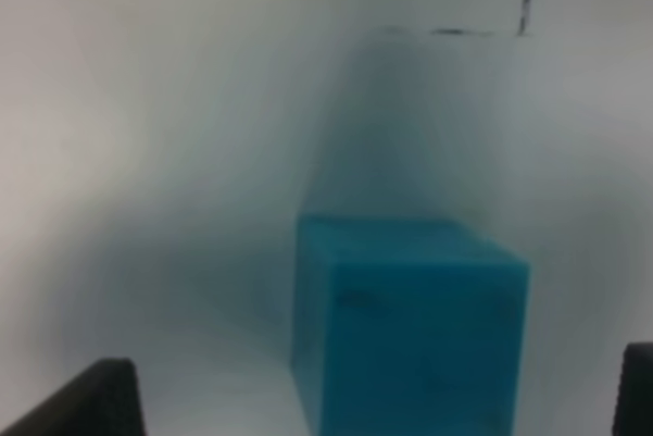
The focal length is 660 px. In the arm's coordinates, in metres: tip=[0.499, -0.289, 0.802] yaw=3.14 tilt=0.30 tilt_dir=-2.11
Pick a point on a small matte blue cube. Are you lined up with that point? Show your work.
Small matte blue cube: pixel (412, 336)
Spot straight below the gripper: (360, 376)
Gap right in the image ≈ 0.010 m
Gap up in the image ≈ 0.007 m
Image right, in the arm's axes = (cos(yaw), sin(yaw)) = (cos(3.14), sin(3.14)) = (-1.000, 0.002)
Image up, in the arm's axes = (-sin(yaw), cos(yaw)) = (-0.002, -1.000)
Move = gap right · image right + gap up · image up = 0.010 · (-1.000, 0.002) + 0.007 · (-0.002, -1.000) = (-0.010, -0.007) m
Target = tip + move = (0.499, -0.289) + (-0.010, -0.007) = (0.489, -0.296) m
Distance to move = √((-0.010)² + (-0.007)²) = 0.012 m
Lined up (within 0.02 m)? 0.012 < 0.02, so yes
